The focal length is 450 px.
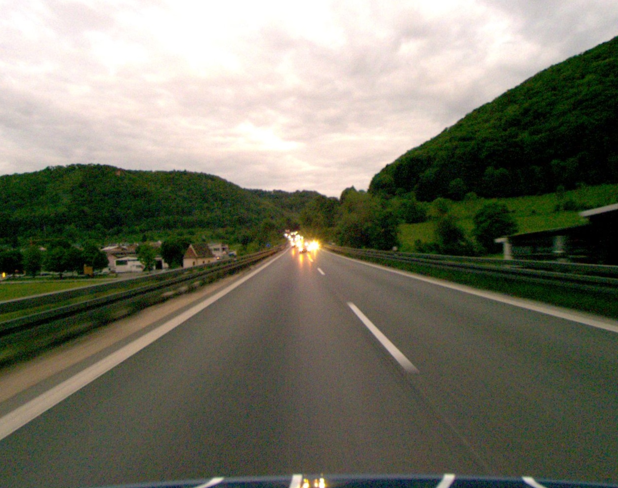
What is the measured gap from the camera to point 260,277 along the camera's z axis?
23.7 metres

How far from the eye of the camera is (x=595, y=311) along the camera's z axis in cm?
918

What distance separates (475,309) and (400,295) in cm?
333

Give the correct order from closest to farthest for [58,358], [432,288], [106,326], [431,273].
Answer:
[58,358] → [106,326] → [432,288] → [431,273]

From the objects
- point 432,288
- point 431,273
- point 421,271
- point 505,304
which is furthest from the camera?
point 421,271

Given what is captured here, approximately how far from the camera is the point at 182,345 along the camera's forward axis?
781cm

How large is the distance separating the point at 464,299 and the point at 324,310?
13.6 feet

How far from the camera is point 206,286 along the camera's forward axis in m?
19.6

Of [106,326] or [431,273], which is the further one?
[431,273]

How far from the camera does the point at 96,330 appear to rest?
8.84 metres

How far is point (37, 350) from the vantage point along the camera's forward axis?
22.4 feet

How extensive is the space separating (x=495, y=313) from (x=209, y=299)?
864cm

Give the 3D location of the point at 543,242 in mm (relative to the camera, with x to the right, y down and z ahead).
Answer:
(27226, -92, 53315)

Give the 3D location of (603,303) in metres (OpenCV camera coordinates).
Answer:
(6.02, 1.23, 9.36)

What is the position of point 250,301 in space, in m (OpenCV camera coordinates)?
(-1.86, 1.77, 13.84)

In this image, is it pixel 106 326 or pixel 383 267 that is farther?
pixel 383 267

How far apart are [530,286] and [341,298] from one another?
517 centimetres

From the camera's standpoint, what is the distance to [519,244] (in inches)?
2158

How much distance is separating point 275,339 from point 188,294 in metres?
9.30

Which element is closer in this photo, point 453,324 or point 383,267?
point 453,324

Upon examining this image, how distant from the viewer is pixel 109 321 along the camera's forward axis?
399 inches

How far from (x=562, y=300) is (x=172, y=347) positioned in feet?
28.3

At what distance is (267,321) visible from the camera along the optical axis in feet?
32.7
